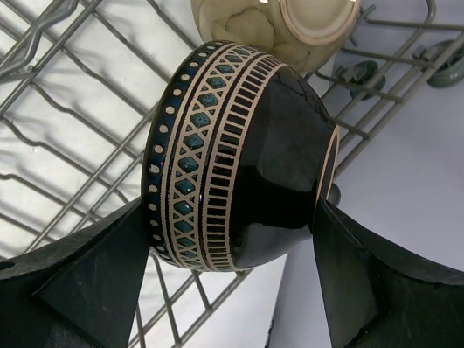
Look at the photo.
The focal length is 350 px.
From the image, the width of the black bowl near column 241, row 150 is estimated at 7.3 centimeters.
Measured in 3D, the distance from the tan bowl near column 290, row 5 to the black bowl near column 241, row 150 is 10.5 centimeters.
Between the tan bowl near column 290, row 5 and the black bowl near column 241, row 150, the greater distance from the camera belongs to the tan bowl.
